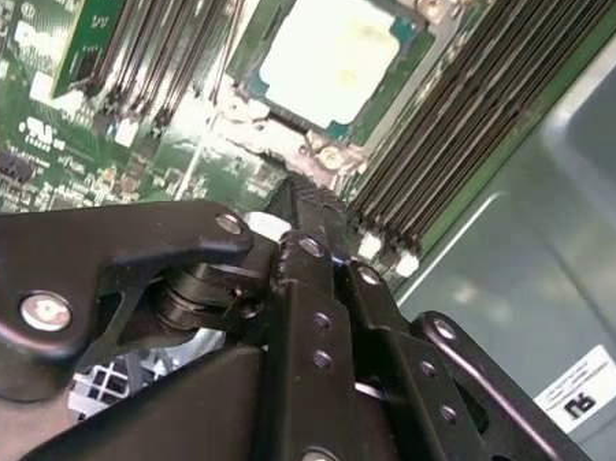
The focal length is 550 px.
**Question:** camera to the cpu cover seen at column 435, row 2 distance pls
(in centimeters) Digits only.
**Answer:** 20.2

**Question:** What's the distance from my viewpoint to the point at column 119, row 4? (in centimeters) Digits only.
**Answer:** 19.4

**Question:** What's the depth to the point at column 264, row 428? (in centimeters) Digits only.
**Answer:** 6.7

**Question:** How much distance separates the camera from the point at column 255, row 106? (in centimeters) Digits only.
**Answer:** 22.0

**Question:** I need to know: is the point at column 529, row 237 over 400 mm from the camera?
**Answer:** No.

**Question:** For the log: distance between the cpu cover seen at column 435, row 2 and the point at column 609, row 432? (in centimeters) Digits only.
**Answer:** 15.1

